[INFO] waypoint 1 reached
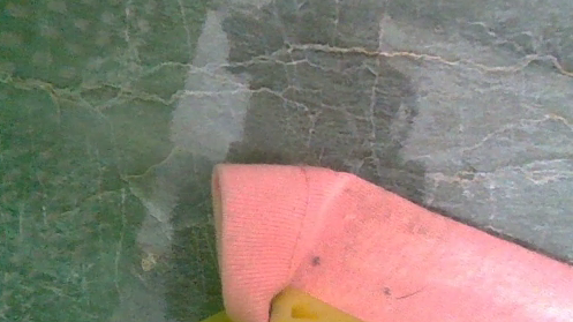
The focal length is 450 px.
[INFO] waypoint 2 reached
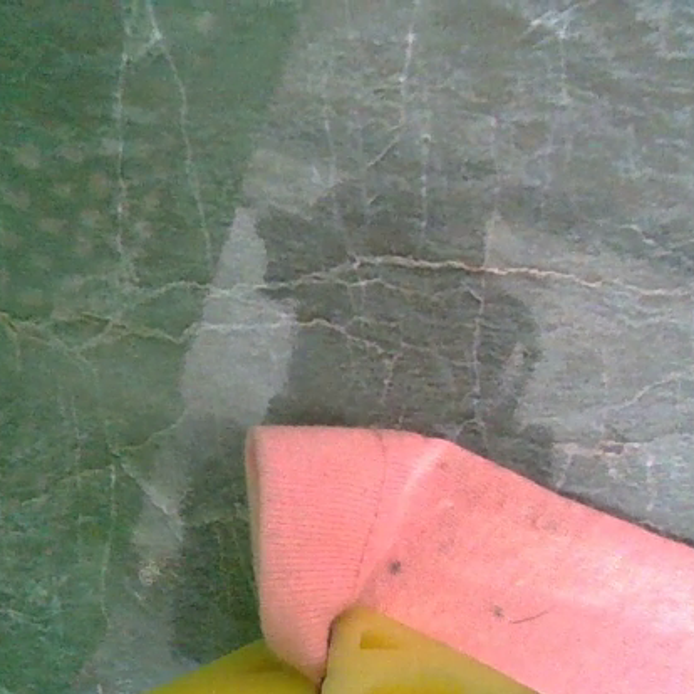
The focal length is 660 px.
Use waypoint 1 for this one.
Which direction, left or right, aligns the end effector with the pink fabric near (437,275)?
Right

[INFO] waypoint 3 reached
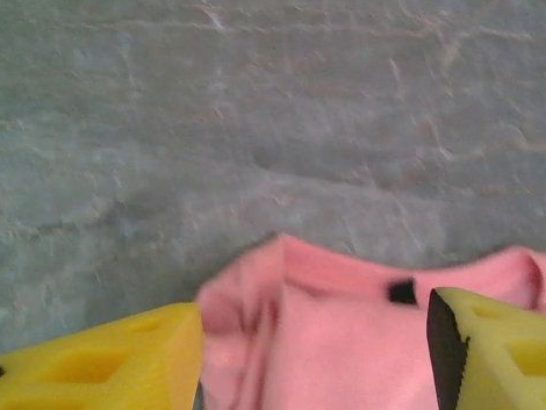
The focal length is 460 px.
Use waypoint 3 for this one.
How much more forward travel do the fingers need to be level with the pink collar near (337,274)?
105 mm

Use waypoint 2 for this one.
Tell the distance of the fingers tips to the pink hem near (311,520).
24 mm

